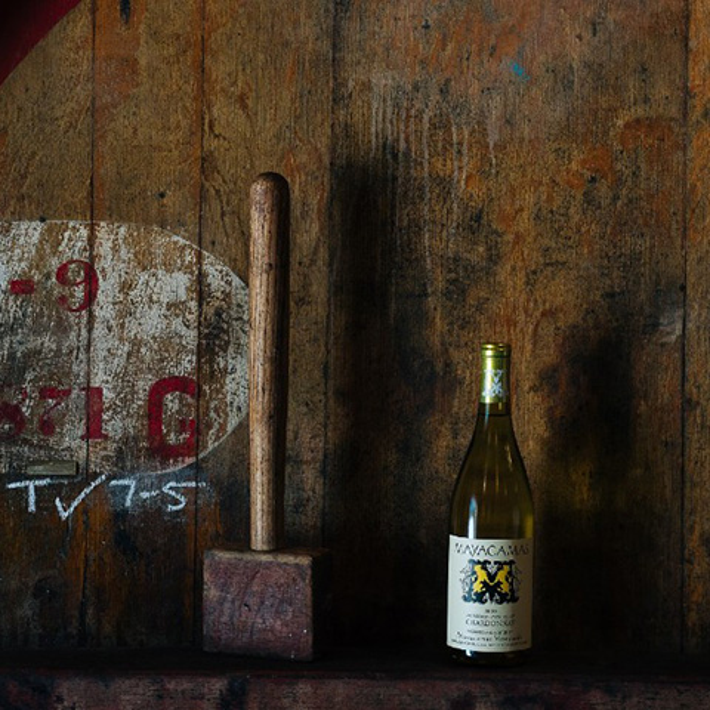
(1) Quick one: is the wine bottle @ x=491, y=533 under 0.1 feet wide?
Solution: no
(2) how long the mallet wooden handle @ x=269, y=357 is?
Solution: I'd put the mallet wooden handle @ x=269, y=357 at 1.2 feet.
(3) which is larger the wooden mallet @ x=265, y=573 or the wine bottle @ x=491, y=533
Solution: the wooden mallet
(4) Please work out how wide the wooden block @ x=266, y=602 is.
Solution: 0.4 feet or so.
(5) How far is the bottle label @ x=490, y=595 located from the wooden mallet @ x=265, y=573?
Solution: It's about 0.7 feet.
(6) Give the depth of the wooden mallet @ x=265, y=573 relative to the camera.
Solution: The wooden mallet @ x=265, y=573 sits about 5.1 feet away.
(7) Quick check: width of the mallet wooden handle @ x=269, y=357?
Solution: Something like 0.1 feet.
